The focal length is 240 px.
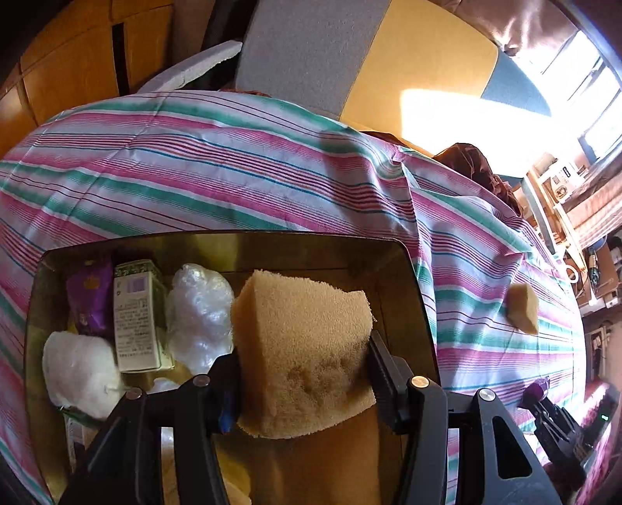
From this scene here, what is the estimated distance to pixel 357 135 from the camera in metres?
0.265

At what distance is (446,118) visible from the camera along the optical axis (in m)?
0.562

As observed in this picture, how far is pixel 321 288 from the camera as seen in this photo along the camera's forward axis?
0.338 feet

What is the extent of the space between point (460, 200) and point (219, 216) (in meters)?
0.280

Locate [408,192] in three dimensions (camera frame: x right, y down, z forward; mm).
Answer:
(105, -85, 228)

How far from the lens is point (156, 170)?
0.632ft

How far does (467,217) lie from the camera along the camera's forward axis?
0.845 ft

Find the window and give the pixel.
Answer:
[594,89]

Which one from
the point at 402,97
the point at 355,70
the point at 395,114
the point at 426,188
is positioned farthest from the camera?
the point at 395,114

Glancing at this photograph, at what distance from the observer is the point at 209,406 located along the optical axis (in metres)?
0.064

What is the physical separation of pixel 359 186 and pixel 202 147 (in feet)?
0.569

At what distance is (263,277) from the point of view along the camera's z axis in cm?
8.9

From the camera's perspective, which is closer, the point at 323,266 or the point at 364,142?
the point at 323,266

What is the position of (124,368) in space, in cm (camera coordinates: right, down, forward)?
(-11.1, 5.8, 10.3)

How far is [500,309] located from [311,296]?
28.9 cm

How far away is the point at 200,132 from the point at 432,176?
0.352 metres

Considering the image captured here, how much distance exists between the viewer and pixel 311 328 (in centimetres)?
9.1

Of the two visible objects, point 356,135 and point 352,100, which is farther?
point 352,100
